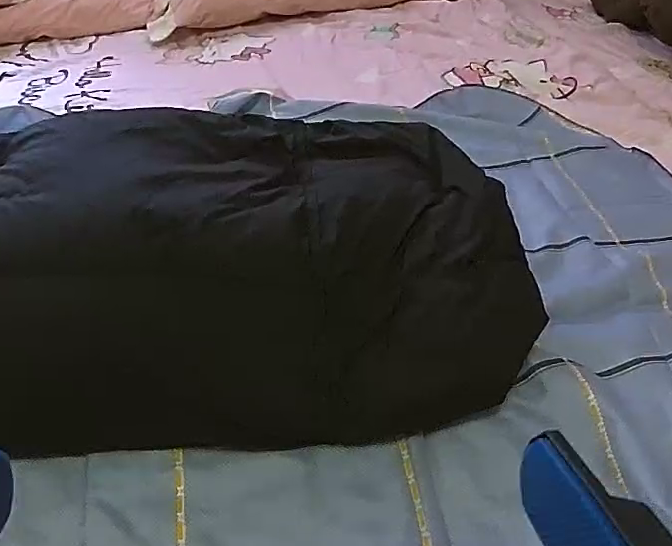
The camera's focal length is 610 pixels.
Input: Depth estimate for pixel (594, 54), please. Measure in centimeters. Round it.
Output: Its depth is about 98 centimeters.
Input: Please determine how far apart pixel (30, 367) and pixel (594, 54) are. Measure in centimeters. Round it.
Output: Around 101 centimeters, point to point.
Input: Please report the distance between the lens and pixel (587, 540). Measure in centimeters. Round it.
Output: 9 centimeters.
